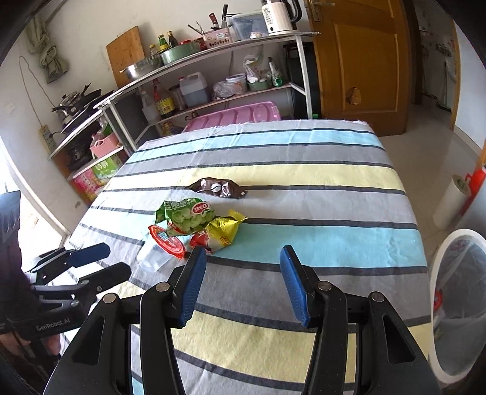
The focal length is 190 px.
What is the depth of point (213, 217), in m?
0.21
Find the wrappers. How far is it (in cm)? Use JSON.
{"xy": [197, 222], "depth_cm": 20.0}
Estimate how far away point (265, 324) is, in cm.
12.9
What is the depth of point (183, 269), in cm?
9.3
